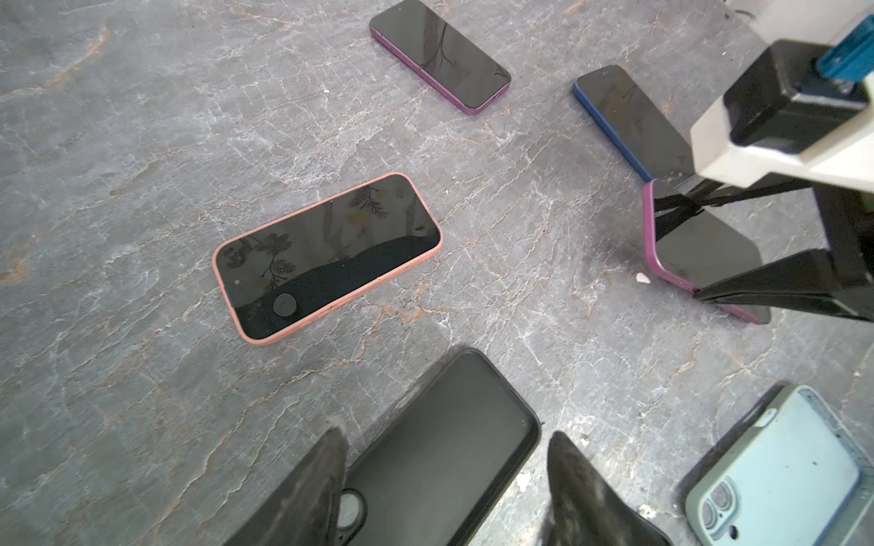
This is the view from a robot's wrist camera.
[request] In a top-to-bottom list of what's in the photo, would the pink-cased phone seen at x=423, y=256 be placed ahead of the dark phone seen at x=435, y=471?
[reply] yes
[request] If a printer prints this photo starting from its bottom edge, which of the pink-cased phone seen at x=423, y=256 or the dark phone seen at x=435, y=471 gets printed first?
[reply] the dark phone
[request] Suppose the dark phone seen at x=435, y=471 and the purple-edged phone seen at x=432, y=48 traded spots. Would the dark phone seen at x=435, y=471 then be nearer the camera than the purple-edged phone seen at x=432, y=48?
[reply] no
